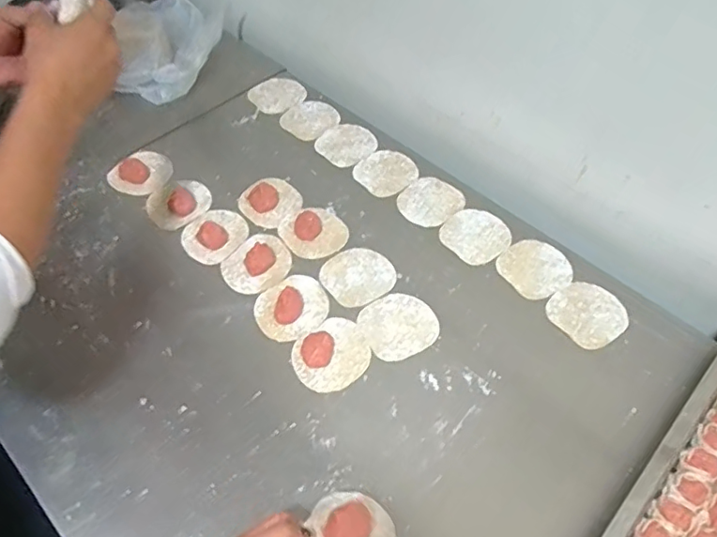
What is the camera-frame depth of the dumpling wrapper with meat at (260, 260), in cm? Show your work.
Edges: (231, 288), (282, 241)
True size parallel to the image plane ≈ 8.4 cm
Size in pixels = √((282 - 231)² + (288 - 241)²) = 69 px
Focal length ≈ 560 px
Depth = focal length · true size / size in pixels = 560 · 8.4 / 69 = 68.2 cm
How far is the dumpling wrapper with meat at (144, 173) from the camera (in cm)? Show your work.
Edges: (107, 174), (172, 174)
True size parallel to the image plane ≈ 9.1 cm
Size in pixels = 172 - 107 = 65 px
Depth = focal length · true size / size in pixels = 560 · 9.1 / 65 = 78.4 cm
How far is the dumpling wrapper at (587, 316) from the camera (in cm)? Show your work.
Edges: (560, 289), (617, 338)
True size parallel to the image plane ≈ 8.7 cm
Size in pixels = √((617 - 560)² + (338 - 289)²) = 75 px
Depth = focal length · true size / size in pixels = 560 · 8.7 / 75 = 65.0 cm
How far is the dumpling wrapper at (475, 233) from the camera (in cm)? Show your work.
Edges: (452, 215), (500, 254)
True size parallel to the image plane ≈ 7.9 cm
Size in pixels = √((500 - 452)² + (254 - 215)²) = 62 px
Depth = focal length · true size / size in pixels = 560 · 7.9 / 62 = 71.4 cm
